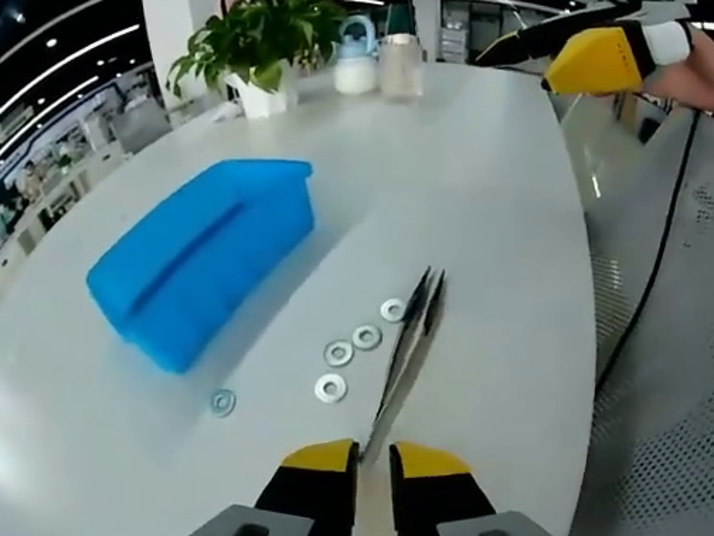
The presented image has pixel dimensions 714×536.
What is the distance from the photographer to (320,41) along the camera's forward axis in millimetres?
507

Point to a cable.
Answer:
(663, 243)

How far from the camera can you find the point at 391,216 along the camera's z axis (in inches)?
9.61

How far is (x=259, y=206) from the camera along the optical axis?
0.184m

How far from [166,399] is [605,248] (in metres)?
0.349

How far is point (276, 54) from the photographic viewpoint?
0.471 m

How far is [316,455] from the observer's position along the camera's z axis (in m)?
0.083

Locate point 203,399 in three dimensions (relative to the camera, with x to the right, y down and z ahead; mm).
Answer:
(-92, 74, 146)

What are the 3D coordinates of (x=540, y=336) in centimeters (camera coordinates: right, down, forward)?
(10.5, 3.8, 14.5)

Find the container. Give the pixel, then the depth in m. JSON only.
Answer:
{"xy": [206, 254], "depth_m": 0.154}

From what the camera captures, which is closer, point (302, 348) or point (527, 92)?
point (302, 348)

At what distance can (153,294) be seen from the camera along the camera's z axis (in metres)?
0.211

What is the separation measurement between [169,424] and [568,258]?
29.6 cm

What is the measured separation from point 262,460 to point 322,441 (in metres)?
0.032

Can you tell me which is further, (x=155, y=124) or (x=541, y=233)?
(x=155, y=124)

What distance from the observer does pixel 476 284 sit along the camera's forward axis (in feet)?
0.591

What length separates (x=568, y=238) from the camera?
20.1 cm

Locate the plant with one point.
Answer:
[262,34]

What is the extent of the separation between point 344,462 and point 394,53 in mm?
589

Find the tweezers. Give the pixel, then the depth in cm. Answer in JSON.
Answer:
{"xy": [410, 345], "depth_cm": 15.6}

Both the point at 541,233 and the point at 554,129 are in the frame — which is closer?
the point at 541,233
